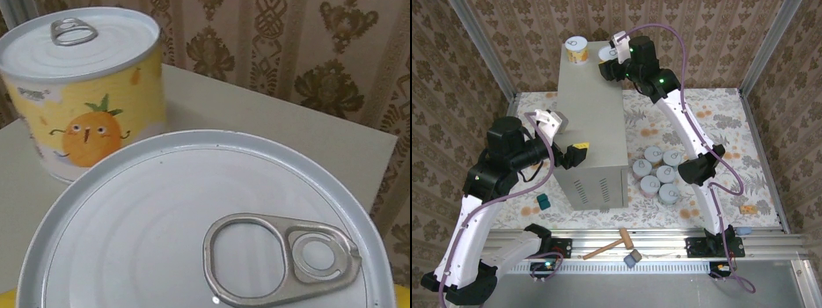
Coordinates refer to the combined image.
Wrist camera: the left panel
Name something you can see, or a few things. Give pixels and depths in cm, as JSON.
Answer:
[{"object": "silver-lidded can", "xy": [205, 261], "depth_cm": 7.1}]

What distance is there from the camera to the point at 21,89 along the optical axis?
0.140m

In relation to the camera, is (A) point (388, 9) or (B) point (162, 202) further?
(A) point (388, 9)

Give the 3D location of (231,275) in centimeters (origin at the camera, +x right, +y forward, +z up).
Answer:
(0.5, 7.0, -2.5)

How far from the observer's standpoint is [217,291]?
0.066m

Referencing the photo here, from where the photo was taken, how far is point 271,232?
7.7cm

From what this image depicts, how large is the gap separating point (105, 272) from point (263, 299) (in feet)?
0.105

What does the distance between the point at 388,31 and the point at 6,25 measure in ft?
1.843

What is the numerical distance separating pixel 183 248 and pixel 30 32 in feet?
0.497

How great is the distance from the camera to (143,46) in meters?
0.156

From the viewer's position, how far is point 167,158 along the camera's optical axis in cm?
9.4

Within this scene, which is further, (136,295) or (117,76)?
(117,76)

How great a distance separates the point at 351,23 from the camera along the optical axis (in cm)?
29.2

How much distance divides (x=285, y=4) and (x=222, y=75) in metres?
0.114

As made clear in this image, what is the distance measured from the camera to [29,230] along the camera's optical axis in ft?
0.506

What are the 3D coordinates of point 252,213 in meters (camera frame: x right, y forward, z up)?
(0.011, 0.080, -0.014)

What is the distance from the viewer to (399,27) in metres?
0.272

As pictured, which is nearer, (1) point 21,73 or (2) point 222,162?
(2) point 222,162
